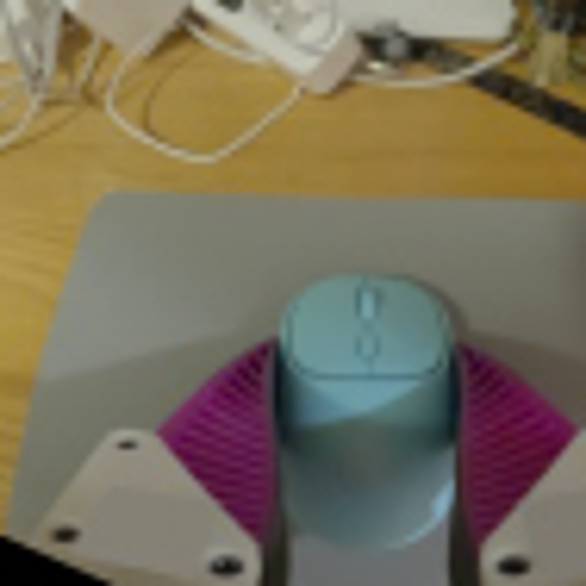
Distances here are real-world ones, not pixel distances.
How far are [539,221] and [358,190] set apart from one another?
3.55 inches

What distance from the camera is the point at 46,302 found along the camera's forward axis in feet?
0.794

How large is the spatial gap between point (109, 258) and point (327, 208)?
10.7cm

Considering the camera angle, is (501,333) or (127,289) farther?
(127,289)

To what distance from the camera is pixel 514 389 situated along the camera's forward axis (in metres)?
0.133

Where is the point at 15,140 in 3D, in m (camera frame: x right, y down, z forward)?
(-0.176, -0.083, 0.300)

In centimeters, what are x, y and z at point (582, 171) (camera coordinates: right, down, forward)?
(15.4, -5.8, 25.6)

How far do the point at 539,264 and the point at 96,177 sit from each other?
22.9 centimetres

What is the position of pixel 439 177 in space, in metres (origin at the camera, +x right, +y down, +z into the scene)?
(0.073, -0.056, 0.262)

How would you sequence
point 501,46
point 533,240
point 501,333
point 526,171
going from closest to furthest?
point 501,333 < point 533,240 < point 526,171 < point 501,46

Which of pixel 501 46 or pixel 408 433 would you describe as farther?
pixel 501 46

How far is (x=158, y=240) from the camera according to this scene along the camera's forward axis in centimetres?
25.5

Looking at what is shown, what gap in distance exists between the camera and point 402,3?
309mm

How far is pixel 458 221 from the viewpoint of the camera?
0.247m

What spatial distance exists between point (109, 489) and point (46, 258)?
0.187 metres

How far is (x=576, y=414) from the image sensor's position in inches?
7.67

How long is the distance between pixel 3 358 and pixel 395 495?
0.180m

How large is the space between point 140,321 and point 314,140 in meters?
0.132

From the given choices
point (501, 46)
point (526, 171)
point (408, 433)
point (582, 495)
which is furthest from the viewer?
point (501, 46)

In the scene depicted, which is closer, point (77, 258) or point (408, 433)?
point (408, 433)

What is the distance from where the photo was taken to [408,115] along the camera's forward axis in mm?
286

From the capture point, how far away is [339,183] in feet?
0.869

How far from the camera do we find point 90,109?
1.014 feet
